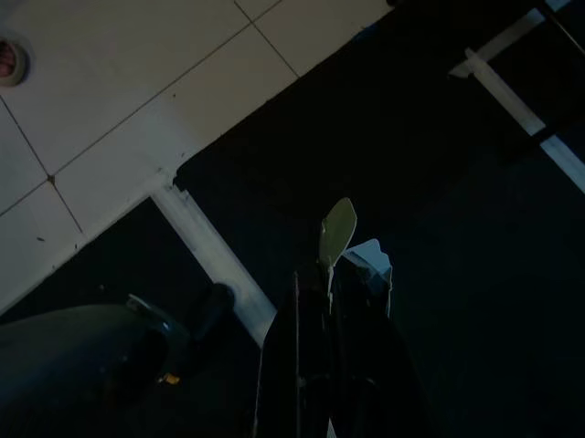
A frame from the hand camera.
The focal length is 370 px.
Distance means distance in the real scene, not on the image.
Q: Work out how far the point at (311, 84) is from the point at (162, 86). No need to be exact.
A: Somewhere around 36 cm.
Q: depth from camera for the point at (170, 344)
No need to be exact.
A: 41 cm from the camera.
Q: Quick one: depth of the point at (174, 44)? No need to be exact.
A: The camera is 90 cm from the point at (174, 44).
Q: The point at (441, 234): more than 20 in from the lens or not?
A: Yep.
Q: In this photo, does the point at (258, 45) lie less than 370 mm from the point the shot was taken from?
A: Nope.
